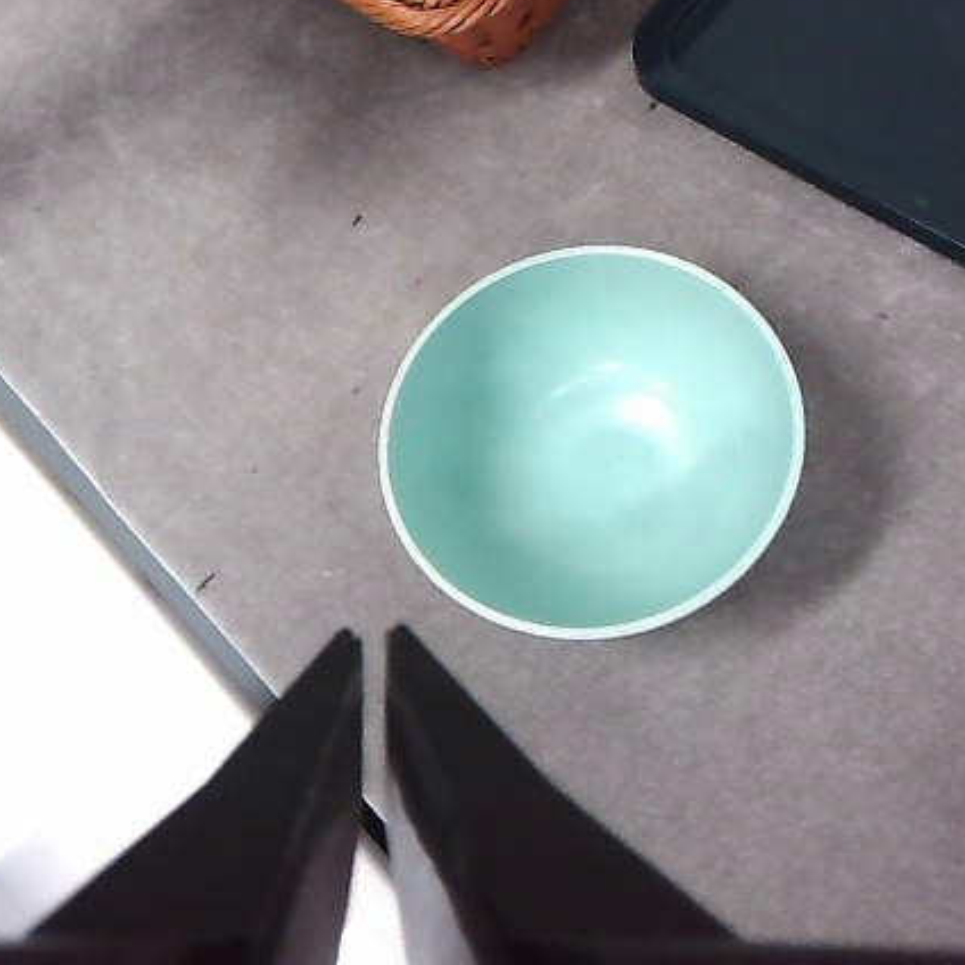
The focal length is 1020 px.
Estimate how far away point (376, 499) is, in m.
0.371
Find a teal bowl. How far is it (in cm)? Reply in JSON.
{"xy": [595, 417], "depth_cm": 34.9}
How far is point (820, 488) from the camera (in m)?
0.318
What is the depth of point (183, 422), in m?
0.413
